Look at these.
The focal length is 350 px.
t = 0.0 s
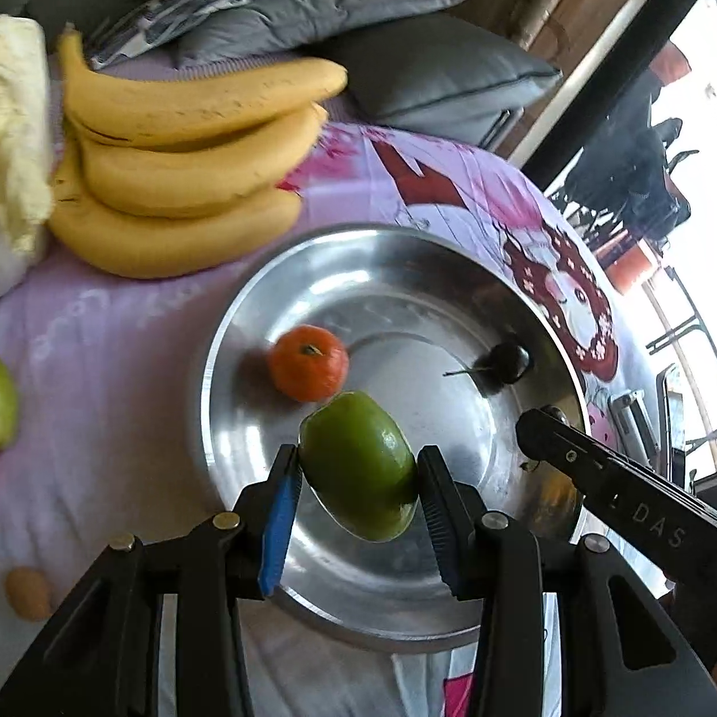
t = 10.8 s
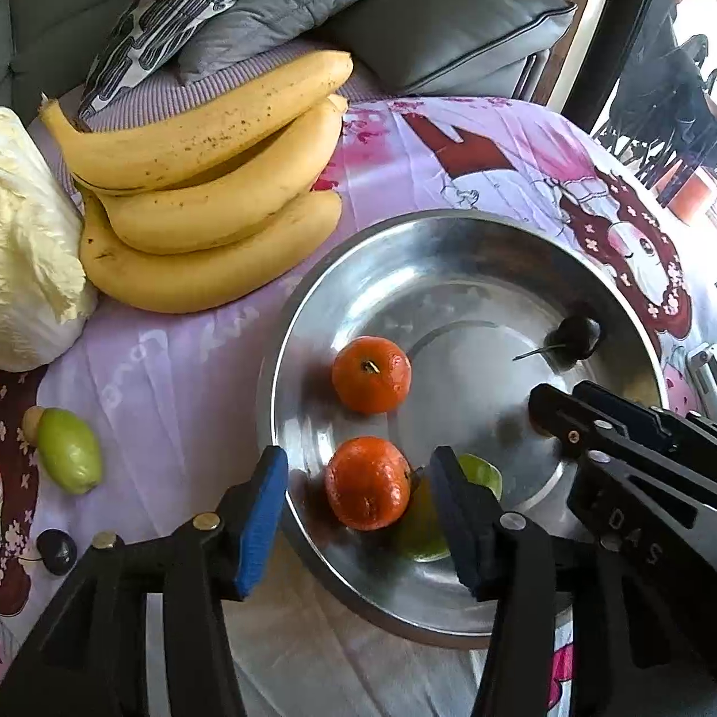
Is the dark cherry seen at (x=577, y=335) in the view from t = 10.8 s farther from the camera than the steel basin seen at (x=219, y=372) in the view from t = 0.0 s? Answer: Yes
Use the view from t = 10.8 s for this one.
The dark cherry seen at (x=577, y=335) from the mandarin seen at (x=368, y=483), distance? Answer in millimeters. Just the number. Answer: 157
